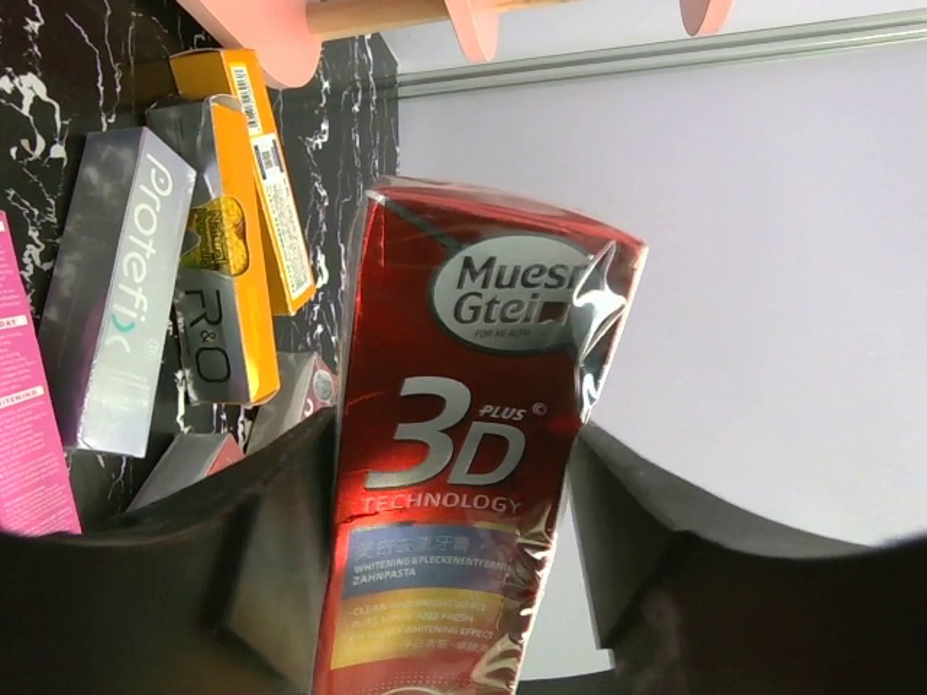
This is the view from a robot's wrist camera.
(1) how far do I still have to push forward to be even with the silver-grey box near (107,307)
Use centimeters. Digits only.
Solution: 10.8
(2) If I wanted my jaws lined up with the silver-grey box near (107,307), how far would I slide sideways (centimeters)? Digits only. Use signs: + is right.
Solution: -17.1
